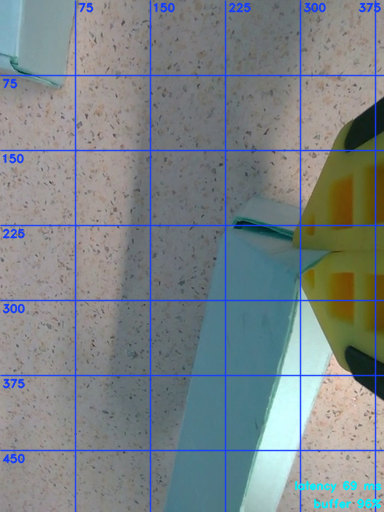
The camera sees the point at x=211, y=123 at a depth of 7.4 in.
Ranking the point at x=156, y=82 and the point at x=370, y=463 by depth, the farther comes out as the point at x=370, y=463.
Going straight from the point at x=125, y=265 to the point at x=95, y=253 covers 0.9 in.
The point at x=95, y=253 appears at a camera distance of 8.8 in.
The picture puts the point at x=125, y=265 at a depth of 8.7 in.
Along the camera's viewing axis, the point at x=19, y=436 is 11.3 in out.
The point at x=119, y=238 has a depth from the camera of 8.5 in.
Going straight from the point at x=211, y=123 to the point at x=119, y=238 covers 3.8 in.
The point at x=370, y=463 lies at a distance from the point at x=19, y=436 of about 11.7 in.
